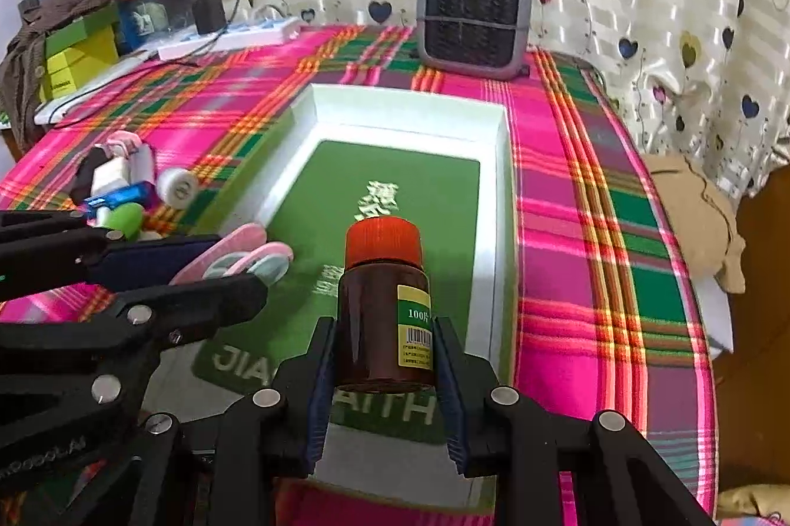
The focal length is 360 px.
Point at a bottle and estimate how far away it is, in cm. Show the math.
Location: (385, 306)
Edge pixels: (337, 306), (431, 303)
Apparent size = sqrt((431 - 337)^2 + (306 - 303)^2) = 94 px
Real size ≈ 2.9 cm
Distance = focal length * real size / apparent size = 360 * 2.9 / 94 = 11.1 cm
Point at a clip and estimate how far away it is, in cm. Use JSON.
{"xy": [246, 254], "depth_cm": 13.0}
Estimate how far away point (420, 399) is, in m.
0.14
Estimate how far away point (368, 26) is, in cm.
50.6
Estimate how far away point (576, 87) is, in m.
0.36
